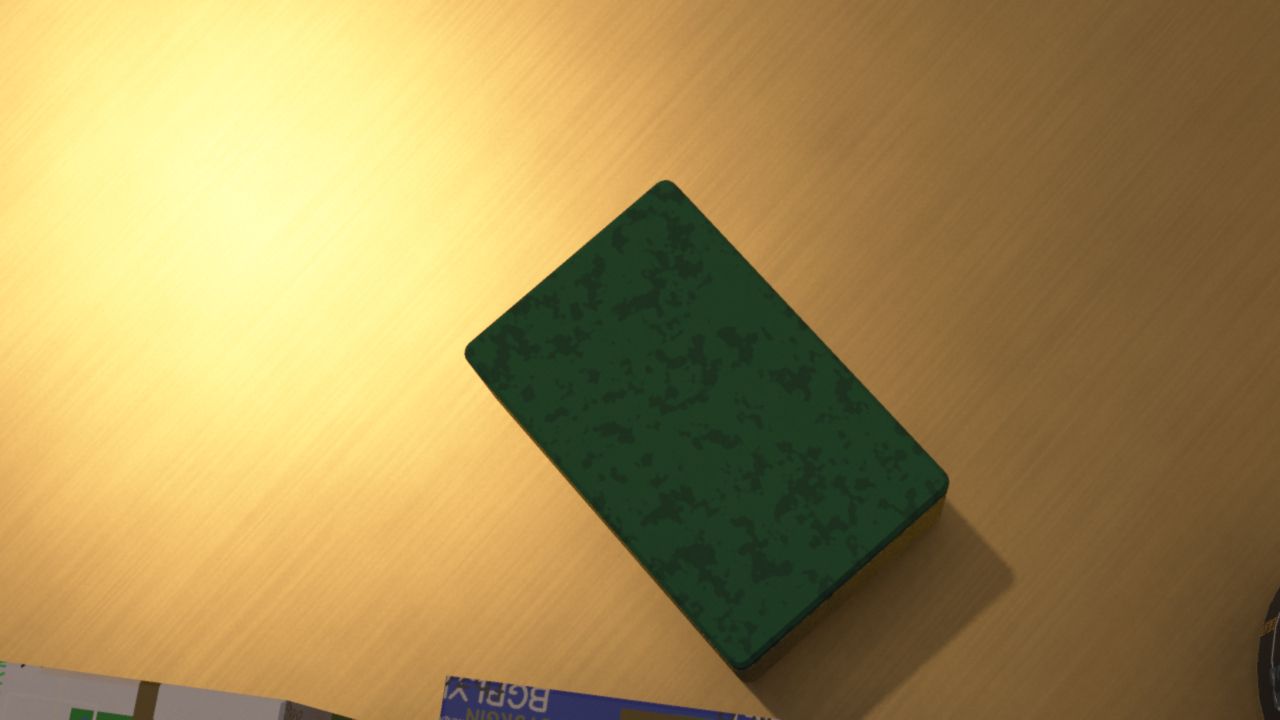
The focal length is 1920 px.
Depth estimate for the spot at pixel (696, 57), please. In cm, please.
roughly 45.0 centimetres

Give me the direct distance from the spot at pixel (660, 565) to the sponge at pixel (710, 429). In cm, please.
roughly 2.9 centimetres

Where along the depth axis is the sponge at pixel (710, 429), counting from the camera in cm?
roughly 39.0 centimetres

Need the farther of the spot at pixel (660, 565) and the spot at pixel (809, 2) from the camera.
the spot at pixel (809, 2)

At what distance from the camera does the spot at pixel (209, 345) appear in cm?
roughly 44.5 centimetres

What's the distance from my viewpoint to the spot at pixel (783, 425) in cm?
roughly 38.9 centimetres

What's the depth to the spot at pixel (149, 590) in cm?
roughly 43.2 centimetres

